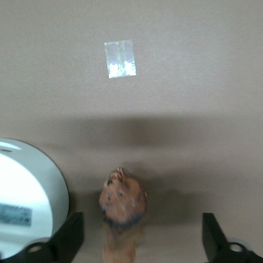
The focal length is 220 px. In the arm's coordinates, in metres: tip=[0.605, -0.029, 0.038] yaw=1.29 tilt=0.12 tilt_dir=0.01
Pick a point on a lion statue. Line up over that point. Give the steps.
Lion statue: pixel (122, 205)
Spot straight below the gripper: (143, 219)
Error right in the image: about -0.012 m
Error up in the image: about 0.026 m
Image right, in the arm's axes = (cos(yaw), sin(yaw)) = (cos(1.29), sin(1.29)) = (0.277, 0.961)
Image up, in the arm's axes = (-sin(yaw), cos(yaw)) = (-0.961, 0.277)
Move = error right * image right + error up * image up = -0.012 * (0.277, 0.961) + 0.026 * (-0.961, 0.277) = (-0.028, -0.004) m
New position = tip + move = (0.605, -0.029) + (-0.028, -0.004) = (0.577, -0.033) m
Distance to move = sqrt((-0.028)^2 + (-0.004)^2) = 0.028 m
Lined up to begin with (within 0.02 m)? 0.028 >= 0.02, so no
